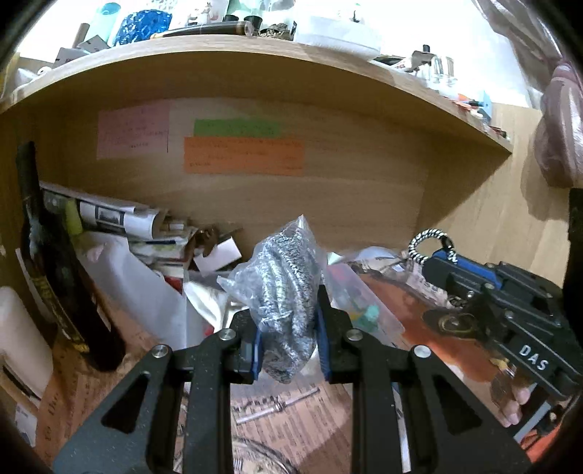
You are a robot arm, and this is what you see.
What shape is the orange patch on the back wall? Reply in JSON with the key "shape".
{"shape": "rectangle"}
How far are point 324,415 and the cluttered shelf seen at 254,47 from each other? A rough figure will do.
Estimated: 35 cm.
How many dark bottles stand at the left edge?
There is one dark bottle at the left edge.
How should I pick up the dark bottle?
Grip it firmly around the body and keep it upright, since it may be made of glass.
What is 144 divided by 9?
It's 16.
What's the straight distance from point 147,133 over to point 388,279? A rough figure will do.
Roughly 57 cm in a straight line.
